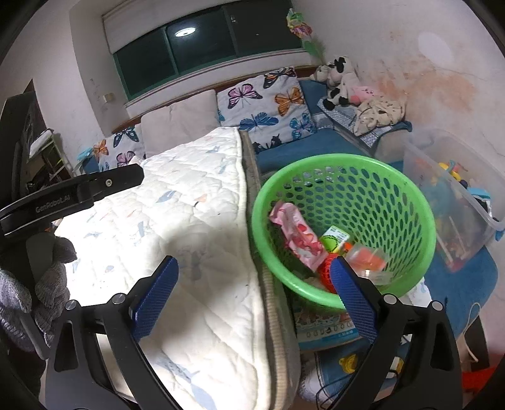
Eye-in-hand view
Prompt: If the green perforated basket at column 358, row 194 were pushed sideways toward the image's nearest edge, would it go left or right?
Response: Right.

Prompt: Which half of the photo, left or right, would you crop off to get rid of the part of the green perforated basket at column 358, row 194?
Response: Right.

